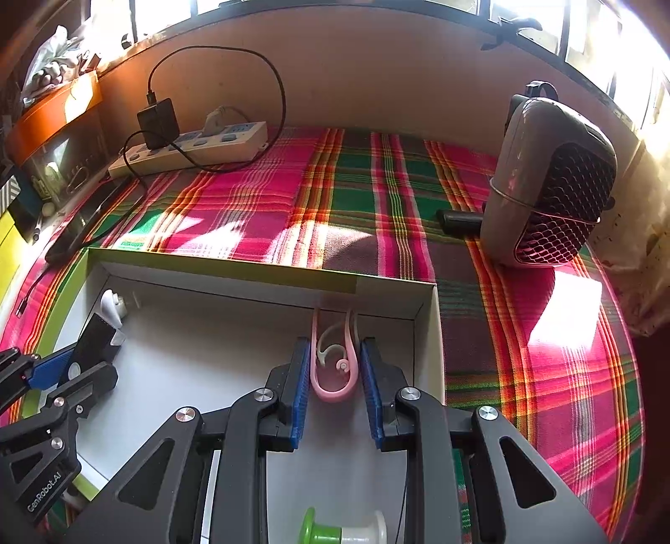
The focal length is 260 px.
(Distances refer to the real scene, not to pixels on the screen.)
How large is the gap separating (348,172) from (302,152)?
0.233 ft

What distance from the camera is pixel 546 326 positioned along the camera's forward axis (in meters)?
0.140

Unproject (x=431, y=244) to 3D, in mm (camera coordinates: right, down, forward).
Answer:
(74, -28, 184)

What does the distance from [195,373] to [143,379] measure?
1.50 inches

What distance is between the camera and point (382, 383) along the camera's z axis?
8.4cm

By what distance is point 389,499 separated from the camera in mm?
85

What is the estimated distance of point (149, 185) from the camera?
24.6 cm

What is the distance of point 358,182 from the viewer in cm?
23.2

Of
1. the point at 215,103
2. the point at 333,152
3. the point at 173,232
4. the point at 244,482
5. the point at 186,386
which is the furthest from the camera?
the point at 215,103

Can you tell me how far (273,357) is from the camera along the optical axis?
0.417 feet

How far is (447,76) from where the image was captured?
237mm

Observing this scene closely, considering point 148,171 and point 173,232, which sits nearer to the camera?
point 173,232

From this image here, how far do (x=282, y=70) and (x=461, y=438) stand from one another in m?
0.412

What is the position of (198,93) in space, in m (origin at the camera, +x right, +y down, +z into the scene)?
(-0.214, -0.297, 0.286)

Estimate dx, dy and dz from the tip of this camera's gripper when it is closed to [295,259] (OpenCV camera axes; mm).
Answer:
(-26, -51, 40)

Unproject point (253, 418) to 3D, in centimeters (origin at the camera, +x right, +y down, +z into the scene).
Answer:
(-2.4, 4.1, 6.6)

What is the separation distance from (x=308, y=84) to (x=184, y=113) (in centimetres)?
21.6

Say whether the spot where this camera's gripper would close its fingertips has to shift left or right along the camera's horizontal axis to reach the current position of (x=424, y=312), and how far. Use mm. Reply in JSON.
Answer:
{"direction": "right", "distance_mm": 44}

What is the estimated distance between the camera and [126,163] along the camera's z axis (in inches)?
9.48

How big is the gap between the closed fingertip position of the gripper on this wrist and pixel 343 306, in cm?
2.4

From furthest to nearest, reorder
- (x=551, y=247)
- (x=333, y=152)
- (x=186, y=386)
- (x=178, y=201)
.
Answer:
(x=333, y=152)
(x=178, y=201)
(x=551, y=247)
(x=186, y=386)

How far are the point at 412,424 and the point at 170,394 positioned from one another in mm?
122

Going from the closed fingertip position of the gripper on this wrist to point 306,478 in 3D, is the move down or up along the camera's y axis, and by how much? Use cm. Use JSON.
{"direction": "down", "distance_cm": 5.4}

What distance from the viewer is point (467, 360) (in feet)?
0.422

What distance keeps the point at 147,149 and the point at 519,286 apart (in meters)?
0.475

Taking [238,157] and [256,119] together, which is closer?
[238,157]

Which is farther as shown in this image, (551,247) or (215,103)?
(215,103)
